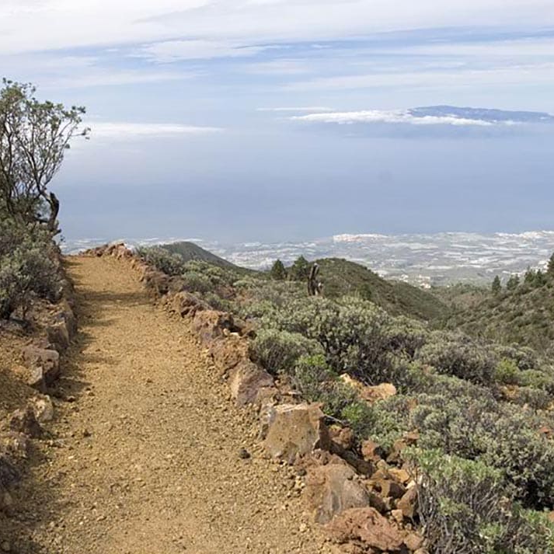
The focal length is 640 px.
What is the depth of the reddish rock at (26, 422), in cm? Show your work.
Endpoints: (20, 408), (36, 438)
True size ≈ 29.5 cm
Apparent size = √((36 − 20)² + (438 − 408)²) = 34 px
Distance from the camera = focal length × true size / apparent size = 640 × 29.5 / 34 = 555.3 cm
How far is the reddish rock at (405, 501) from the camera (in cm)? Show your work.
Endpoints: (411, 485), (411, 518)
True size ≈ 24.1 cm
Apparent size = 518 − 485 = 33 px
Distance from the camera = focal length × true size / apparent size = 640 × 24.1 / 33 = 467.4 cm
